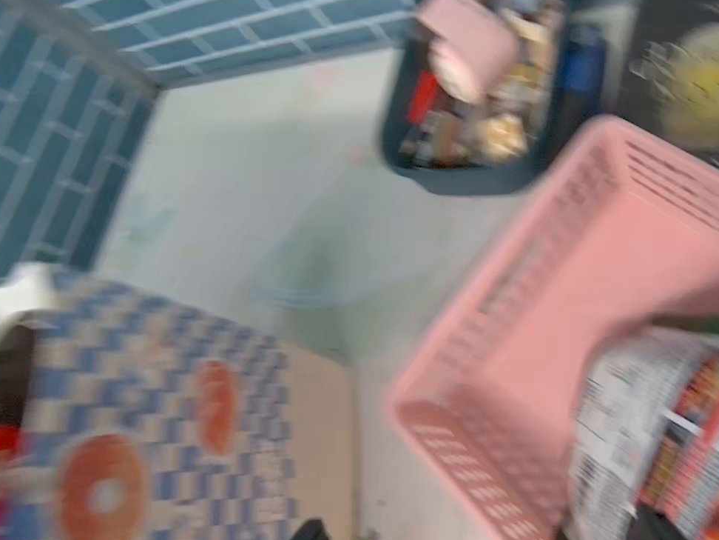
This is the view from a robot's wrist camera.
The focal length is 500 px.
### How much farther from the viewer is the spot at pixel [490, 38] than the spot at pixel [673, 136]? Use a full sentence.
The spot at pixel [490, 38] sits deeper in the scene than the spot at pixel [673, 136], by 6.5cm.

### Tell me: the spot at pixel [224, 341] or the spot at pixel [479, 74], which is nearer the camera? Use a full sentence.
Measured from the camera, the closer of the spot at pixel [224, 341] and the spot at pixel [479, 74] is the spot at pixel [224, 341].

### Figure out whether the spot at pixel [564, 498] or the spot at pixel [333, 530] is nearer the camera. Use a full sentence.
Between the spot at pixel [333, 530] and the spot at pixel [564, 498], the lens is nearest to the spot at pixel [564, 498].

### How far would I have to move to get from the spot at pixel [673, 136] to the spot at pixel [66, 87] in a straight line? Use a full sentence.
Between the spot at pixel [673, 136] and the spot at pixel [66, 87], the distance is 81.7cm.

